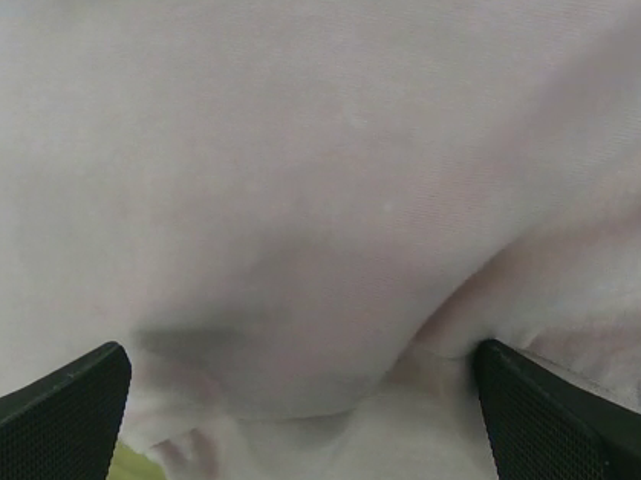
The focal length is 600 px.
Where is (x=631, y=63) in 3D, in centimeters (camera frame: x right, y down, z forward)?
(6.4, -3.6, 12.4)

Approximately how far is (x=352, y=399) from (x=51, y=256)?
90mm

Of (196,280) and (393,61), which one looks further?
(196,280)

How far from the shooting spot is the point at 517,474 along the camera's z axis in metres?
0.116

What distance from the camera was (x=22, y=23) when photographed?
0.466ft

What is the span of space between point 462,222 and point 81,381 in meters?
0.090

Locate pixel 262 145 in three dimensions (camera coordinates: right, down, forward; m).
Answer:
(-0.014, -0.022, 0.142)

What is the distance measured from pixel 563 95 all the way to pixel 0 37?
12.9 centimetres

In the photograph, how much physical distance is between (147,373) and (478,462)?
9.4 cm

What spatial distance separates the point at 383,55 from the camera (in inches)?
5.17

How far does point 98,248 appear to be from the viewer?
0.516ft

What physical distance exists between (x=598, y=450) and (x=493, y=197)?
6.7cm

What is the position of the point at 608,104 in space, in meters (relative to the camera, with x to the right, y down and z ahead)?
(0.060, -0.028, 0.127)

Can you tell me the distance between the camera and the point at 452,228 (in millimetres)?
140

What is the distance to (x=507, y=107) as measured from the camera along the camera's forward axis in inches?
5.13

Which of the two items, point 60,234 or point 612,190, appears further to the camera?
point 60,234

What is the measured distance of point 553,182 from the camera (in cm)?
13.3

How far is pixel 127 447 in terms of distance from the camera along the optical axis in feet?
0.581

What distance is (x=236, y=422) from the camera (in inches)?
6.63

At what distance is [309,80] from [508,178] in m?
0.049

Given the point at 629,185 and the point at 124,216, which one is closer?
the point at 629,185
